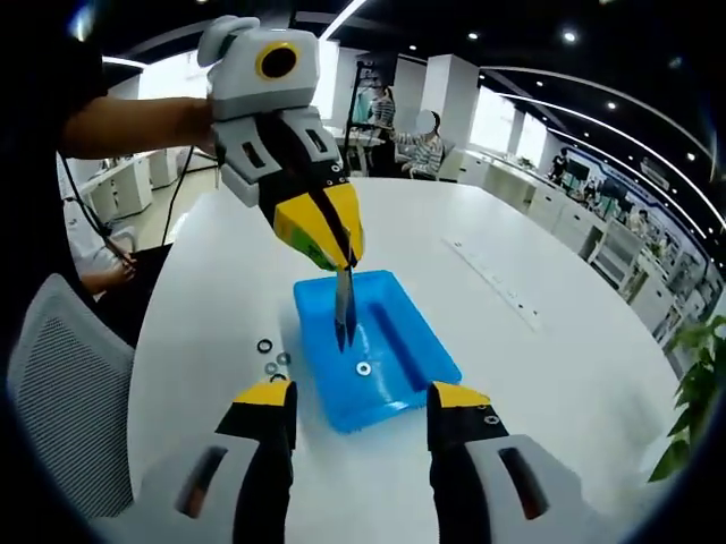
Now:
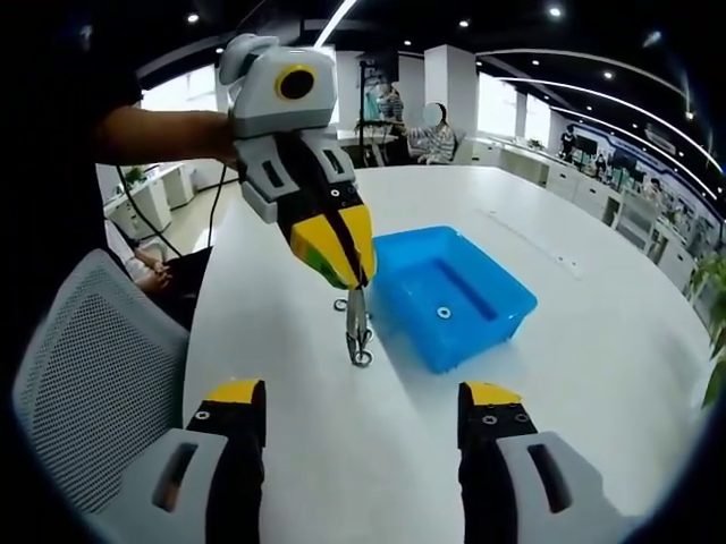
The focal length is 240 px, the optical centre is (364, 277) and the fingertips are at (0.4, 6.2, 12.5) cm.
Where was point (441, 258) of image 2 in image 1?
[378, 304]
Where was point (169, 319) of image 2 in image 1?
[117, 338]
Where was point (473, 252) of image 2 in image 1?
[409, 306]
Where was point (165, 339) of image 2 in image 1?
[111, 361]
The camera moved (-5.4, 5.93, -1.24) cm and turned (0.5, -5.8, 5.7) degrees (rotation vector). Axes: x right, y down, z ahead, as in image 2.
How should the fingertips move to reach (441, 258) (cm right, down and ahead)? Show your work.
Match in image 1: (378, 304)
Lens distortion: small
Without the rotation = (378, 304) rotated by (-0.5, 5.8, -5.7) degrees = (405, 304)
Disparity in y = 304 − 258 = 46 px
Pixels from centre = 304 − 277 = 27 px
Depth = (focal length × move down − pixels from centre × move ahead) / disparity = (240 × 5.93 − 27 × (-1.24)) / 46 = (1423.2 − (-33.48)) / 46 = 1456.68 / 46 = 31.7 cm
Right of the camera ≈ 10.7 cm
Down from the camera ≈ -2.6 cm
From the fingertips = (right, down, depth) − fingertips = (10.7, -2.6, 31.7) − (0.4, 6.2, 12.5) = (10.3, -8.8, 19.2) cm
Would the fingertips close on that exact spot? no
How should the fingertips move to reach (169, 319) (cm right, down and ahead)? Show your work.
Match in image 1: (117, 338)
Lens distortion: too large to triangulate
Depth ≈ 21.2 cm
Right of the camera ≈ -23.0 cm
Down from the camera ≈ 4.9 cm
From the fingertips = (right, down, depth) − fingertips = (-23.0, 4.9, 21.2) − (0.4, 6.2, 12.5) = (-23.4, -1.3, 8.7) cm
Would the fingertips close on that exact spot? no
